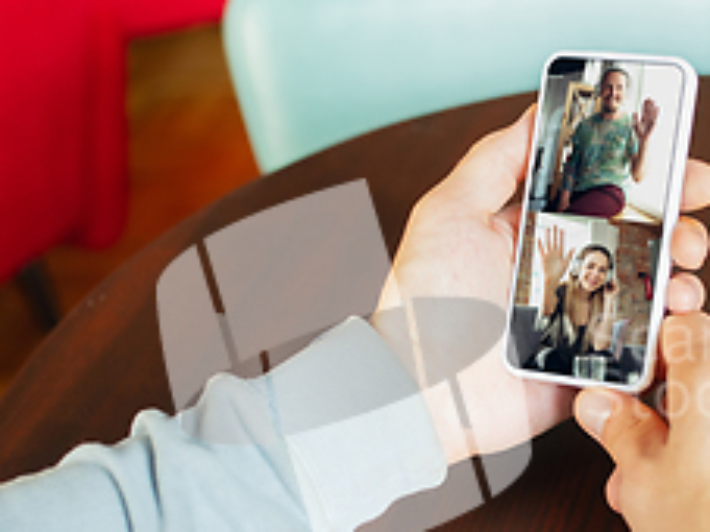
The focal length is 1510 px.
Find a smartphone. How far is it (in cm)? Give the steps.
Position in the image: (598, 217)
Edges: (570, 383), (627, 54)
Size in pixels = sqrt((627 - 570)^2 + (383 - 54)^2) = 334 px
Physical size: about 15.5 cm
Distance from the camera = focal length * physical size / size in pixels = 1510 * 15.5 / 334 = 70.1 cm
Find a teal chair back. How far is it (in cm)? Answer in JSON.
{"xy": [483, 14], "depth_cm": 98.2}
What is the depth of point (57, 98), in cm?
138.4
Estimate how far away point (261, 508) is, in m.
0.628
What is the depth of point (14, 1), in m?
1.278
